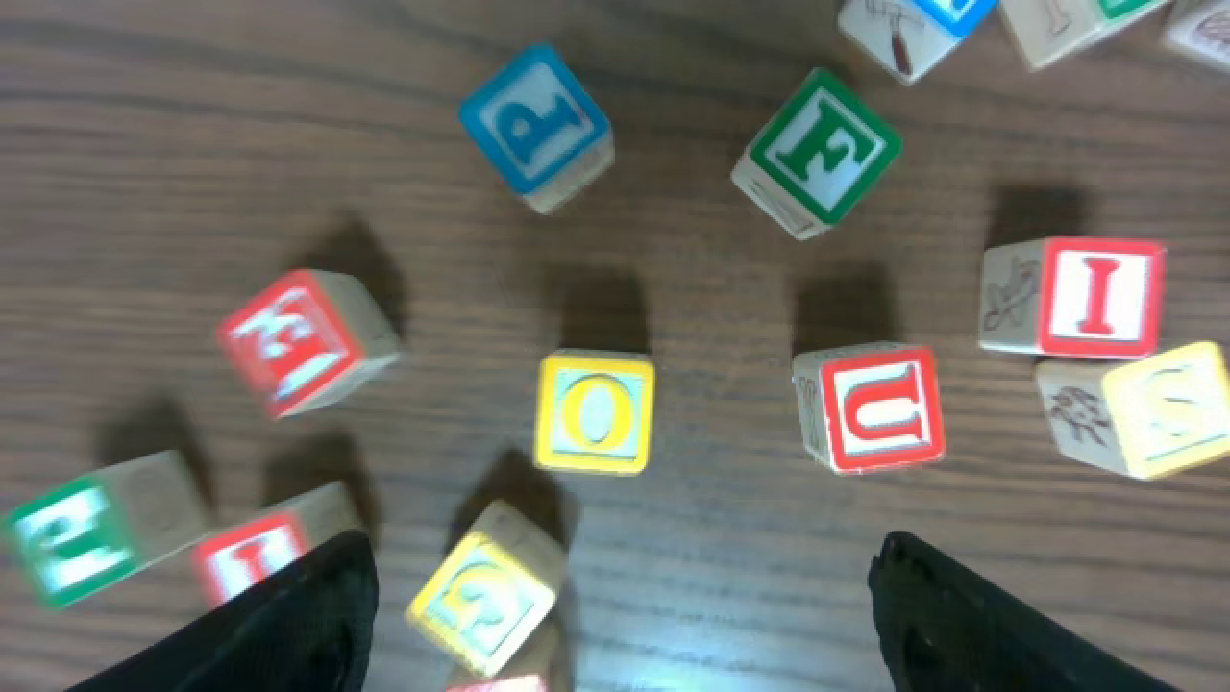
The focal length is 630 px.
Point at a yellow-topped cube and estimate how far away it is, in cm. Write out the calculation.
Pixel: (596, 383)
Edges: (591, 472), (599, 353)
Apparent size = sqrt((599 - 591)^2 + (472 - 353)^2) = 119 px
True size: about 3.1 cm
Distance from the camera = focal length * true size / apparent size = 630 * 3.1 / 119 = 16.4 cm
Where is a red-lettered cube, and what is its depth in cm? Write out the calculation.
Pixel: (310, 339)
Edges: (248, 382), (369, 298)
Apparent size = sqrt((369 - 248)^2 + (382 - 298)^2) = 147 px
True size: about 3.9 cm
Distance from the camera = focal length * true size / apparent size = 630 * 3.9 / 147 = 16.7 cm
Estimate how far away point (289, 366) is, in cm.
16.6
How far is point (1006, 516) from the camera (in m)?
0.19
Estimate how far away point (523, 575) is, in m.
0.17
